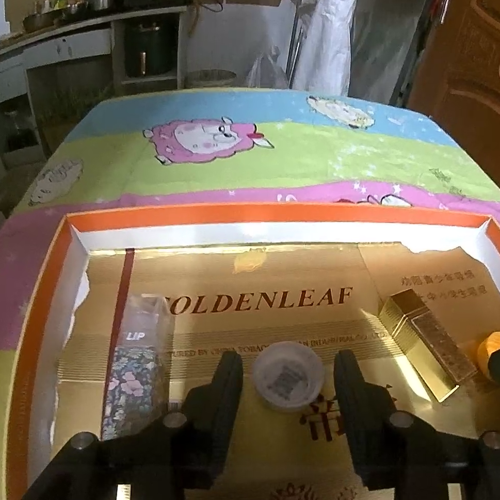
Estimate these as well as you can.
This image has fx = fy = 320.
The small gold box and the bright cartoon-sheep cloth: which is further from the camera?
Looks like the bright cartoon-sheep cloth.

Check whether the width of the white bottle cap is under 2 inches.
yep

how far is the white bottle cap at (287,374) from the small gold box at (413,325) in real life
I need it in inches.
Approximately 2.6 inches.

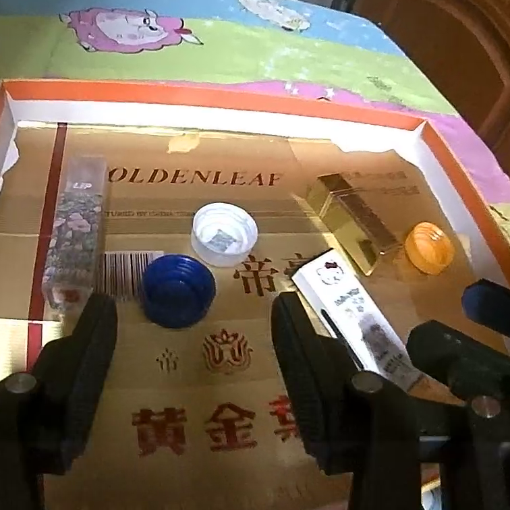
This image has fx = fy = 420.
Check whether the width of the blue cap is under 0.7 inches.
nope

